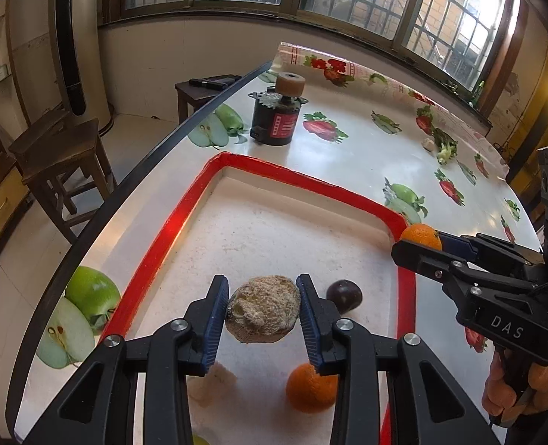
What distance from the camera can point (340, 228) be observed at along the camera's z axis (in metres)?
0.222

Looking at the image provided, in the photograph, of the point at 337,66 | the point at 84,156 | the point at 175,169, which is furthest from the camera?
the point at 84,156

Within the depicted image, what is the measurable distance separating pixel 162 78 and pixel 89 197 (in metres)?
0.951

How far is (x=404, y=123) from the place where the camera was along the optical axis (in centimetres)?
46.4

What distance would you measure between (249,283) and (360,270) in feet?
0.423

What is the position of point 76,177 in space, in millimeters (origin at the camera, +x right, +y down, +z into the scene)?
(-1236, -288, 1028)

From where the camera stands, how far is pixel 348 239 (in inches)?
8.53

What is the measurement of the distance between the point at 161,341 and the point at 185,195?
0.126 m

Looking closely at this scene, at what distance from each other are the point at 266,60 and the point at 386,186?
119.4 centimetres

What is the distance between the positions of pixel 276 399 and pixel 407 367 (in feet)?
0.361

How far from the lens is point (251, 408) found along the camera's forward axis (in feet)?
0.382

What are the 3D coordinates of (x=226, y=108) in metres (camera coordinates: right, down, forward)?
(-0.062, -0.153, 0.275)

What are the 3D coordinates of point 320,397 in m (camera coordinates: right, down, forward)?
(0.029, 0.103, 0.105)

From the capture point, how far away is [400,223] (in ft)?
0.693

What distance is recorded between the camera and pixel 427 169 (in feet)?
1.161

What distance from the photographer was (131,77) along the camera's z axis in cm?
123.4

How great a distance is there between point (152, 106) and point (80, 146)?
3.514 feet

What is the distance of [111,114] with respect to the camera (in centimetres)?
144.3

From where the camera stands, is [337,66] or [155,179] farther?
[337,66]

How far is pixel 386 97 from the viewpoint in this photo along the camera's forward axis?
18.20 inches

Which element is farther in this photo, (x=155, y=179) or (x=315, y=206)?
(x=315, y=206)

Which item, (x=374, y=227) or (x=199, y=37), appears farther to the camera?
(x=199, y=37)

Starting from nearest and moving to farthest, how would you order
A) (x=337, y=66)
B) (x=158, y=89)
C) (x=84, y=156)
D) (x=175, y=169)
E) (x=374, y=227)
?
(x=175, y=169)
(x=374, y=227)
(x=337, y=66)
(x=84, y=156)
(x=158, y=89)
